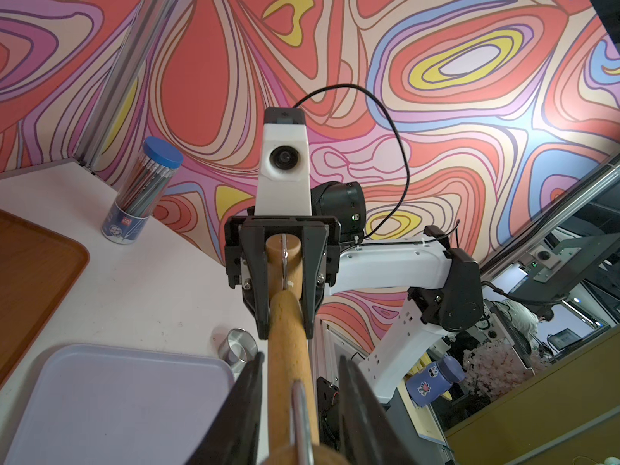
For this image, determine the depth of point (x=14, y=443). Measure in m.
The depth is 0.251 metres.
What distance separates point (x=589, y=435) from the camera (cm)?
It's 134.2 centimetres away.
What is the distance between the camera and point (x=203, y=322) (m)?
The depth is 0.514 metres.
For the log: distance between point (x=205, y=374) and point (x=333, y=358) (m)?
It comes to 0.409 metres.
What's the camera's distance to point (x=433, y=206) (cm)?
I'd say 69.9 centimetres.
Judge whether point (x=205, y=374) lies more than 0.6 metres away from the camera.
No.
